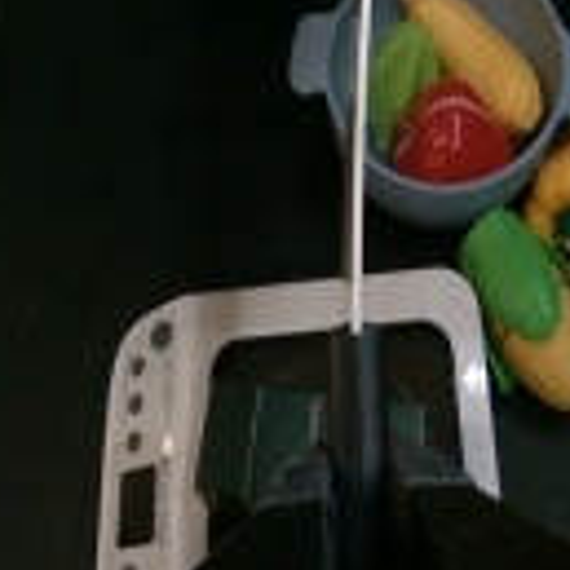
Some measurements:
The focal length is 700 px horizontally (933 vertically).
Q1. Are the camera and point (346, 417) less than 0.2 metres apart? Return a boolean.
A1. true

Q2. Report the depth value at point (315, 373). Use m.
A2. roughly 0.336 metres

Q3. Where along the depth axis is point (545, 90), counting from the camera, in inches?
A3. roughly 14.3 inches

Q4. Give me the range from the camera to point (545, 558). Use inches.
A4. roughly 3.3 inches

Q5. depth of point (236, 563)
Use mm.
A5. roughly 90 millimetres

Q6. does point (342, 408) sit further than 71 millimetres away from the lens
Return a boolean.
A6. true

